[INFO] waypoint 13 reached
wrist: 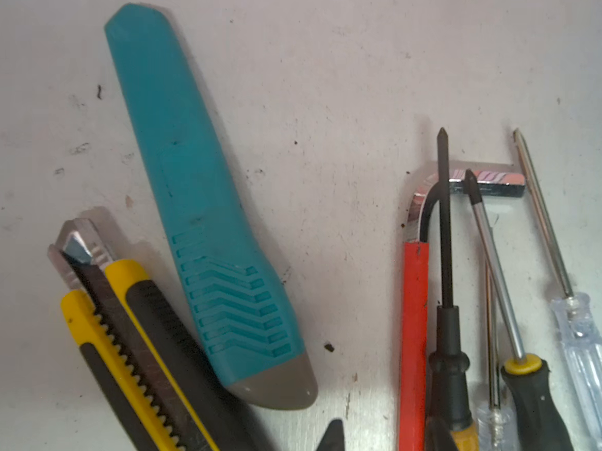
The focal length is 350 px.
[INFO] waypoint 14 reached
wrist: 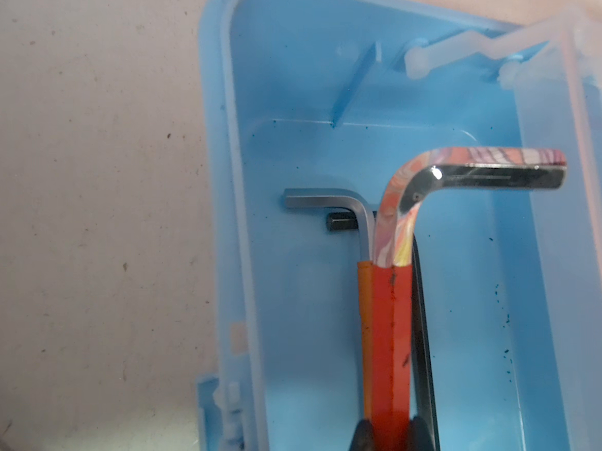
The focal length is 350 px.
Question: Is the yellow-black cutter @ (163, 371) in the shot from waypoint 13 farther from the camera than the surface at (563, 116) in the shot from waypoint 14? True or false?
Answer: true

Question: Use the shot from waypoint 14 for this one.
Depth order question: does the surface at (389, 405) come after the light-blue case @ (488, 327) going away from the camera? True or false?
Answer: false

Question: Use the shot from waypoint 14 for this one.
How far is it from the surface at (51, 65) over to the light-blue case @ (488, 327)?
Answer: 22.5 cm

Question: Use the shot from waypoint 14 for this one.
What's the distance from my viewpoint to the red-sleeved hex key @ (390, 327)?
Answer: 8.5 cm

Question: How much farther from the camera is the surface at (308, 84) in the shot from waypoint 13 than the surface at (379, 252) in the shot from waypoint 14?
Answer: 6.6 cm

